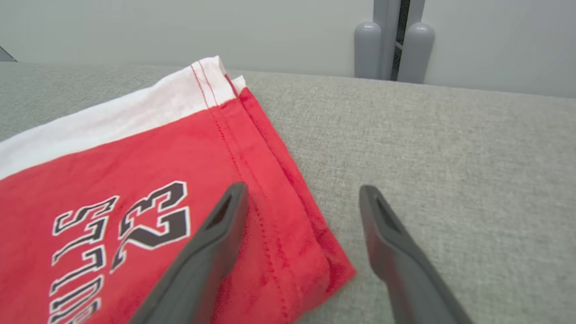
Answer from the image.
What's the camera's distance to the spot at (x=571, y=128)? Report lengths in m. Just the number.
0.158
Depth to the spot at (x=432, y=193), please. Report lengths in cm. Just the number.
13.9
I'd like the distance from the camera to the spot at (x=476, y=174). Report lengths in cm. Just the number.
14.3
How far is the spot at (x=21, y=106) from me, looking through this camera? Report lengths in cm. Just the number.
24.1
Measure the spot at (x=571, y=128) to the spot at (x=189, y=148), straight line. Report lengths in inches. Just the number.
8.8
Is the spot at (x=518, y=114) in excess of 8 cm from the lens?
yes
